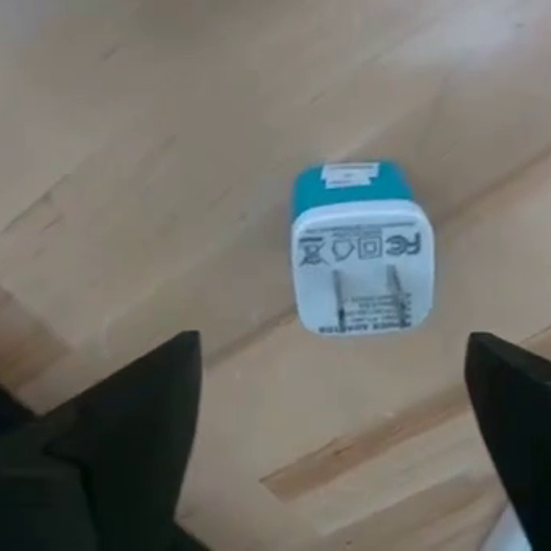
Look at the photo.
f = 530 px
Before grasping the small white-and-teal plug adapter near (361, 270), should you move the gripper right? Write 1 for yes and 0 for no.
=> 1
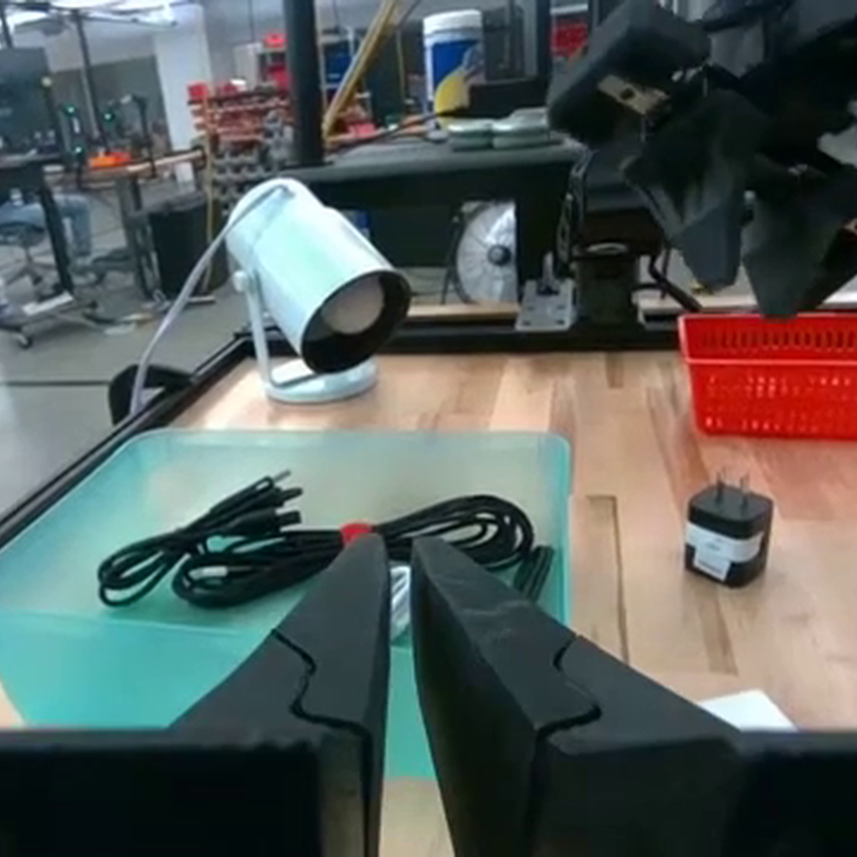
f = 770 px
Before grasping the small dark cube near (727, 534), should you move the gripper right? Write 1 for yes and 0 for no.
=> 1
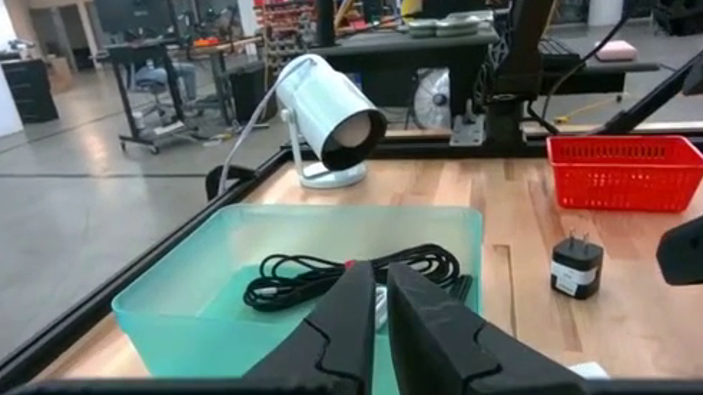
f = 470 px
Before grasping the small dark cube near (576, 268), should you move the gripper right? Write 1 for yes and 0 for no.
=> 1
